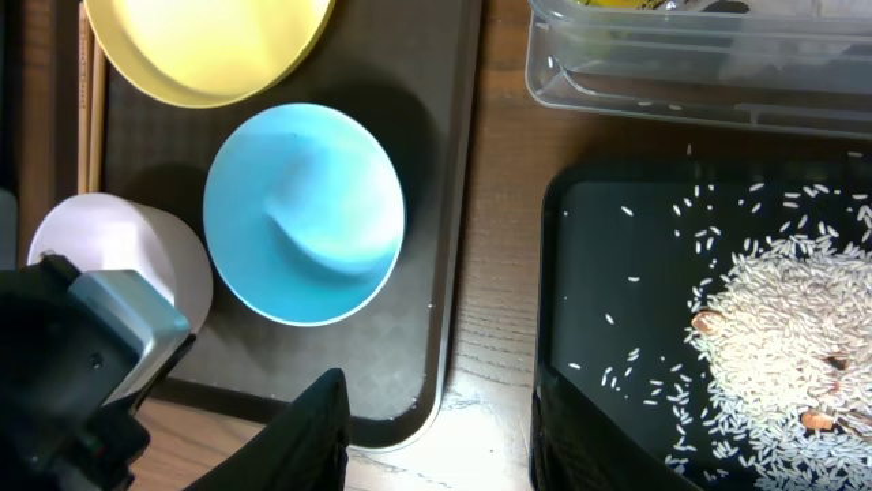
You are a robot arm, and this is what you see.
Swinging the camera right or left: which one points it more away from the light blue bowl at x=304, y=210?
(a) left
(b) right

(b)

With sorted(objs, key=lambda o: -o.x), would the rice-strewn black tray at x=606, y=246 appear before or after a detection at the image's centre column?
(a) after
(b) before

(b)

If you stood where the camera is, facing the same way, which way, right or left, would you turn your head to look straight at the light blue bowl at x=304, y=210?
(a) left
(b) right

(a)

